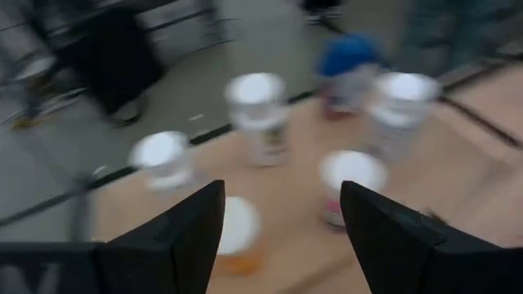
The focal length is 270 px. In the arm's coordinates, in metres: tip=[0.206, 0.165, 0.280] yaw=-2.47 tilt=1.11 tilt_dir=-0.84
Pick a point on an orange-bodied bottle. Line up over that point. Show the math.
Orange-bodied bottle: pixel (234, 237)
Where the gripper would land: below the image
Offset right in the image ~ -0.039 m
Offset up in the image ~ 0.021 m
Image right, in the arm's axes = (cos(yaw), sin(yaw)) = (cos(-2.47), sin(-2.47)) = (-0.783, -0.622)
Image up, in the arm's axes = (-sin(yaw), cos(yaw)) = (0.622, -0.783)
Move = offset right * image right + offset up * image up = -0.039 * (-0.783, -0.622) + 0.021 * (0.622, -0.783) = (0.044, 0.008) m
Goal = tip + move = (0.206, 0.165) + (0.044, 0.008) = (0.250, 0.173) m
Distance to move = sqrt(0.044**2 + 0.008**2) = 0.045 m
Already lined up (within 0.02 m)? 0.045 >= 0.02, so no
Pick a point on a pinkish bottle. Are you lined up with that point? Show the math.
Pinkish bottle: pixel (352, 165)
Where the gripper would land: below the image
Offset right in the image ~ 0.049 m
Offset up in the image ~ 0.065 m
Image right, in the arm's axes = (cos(yaw), sin(yaw)) = (cos(-2.47), sin(-2.47)) = (-0.783, -0.622)
Image up, in the arm's axes = (-sin(yaw), cos(yaw)) = (0.622, -0.783)
Move = offset right * image right + offset up * image up = 0.049 * (-0.783, -0.622) + 0.065 * (0.622, -0.783) = (0.002, -0.081) m
Goal = tip + move = (0.206, 0.165) + (0.002, -0.081) = (0.208, 0.084) m
Distance to move = sqrt(0.002**2 + (-0.081)**2) = 0.081 m
Lined up (within 0.02 m)? 0.081 >= 0.02, so no
